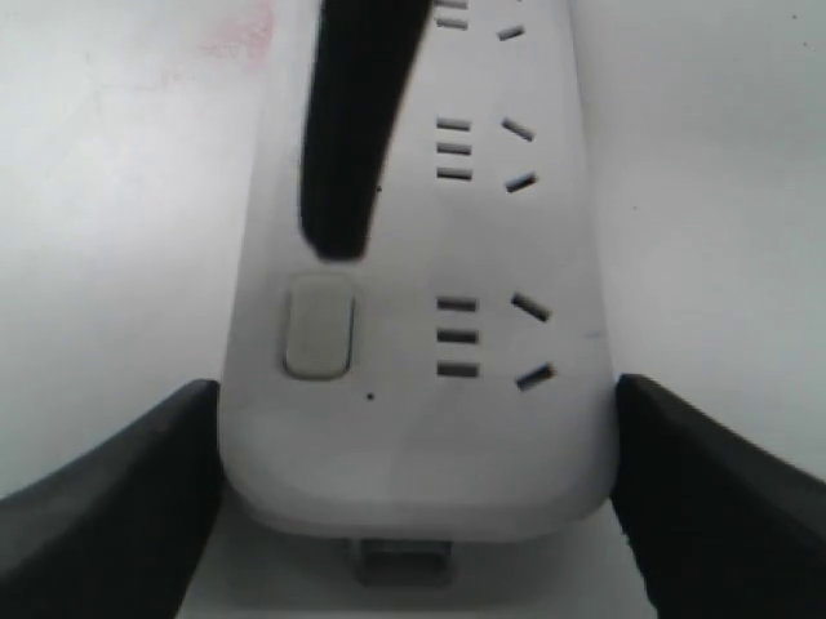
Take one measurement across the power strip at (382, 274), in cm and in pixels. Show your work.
Physical span ~ 6.5 cm
Edge pixels: (238, 274), (599, 274)
Span in pixels = 599 - 238 = 361 px
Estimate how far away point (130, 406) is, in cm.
13.0
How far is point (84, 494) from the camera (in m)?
0.078
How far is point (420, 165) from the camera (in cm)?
12.2
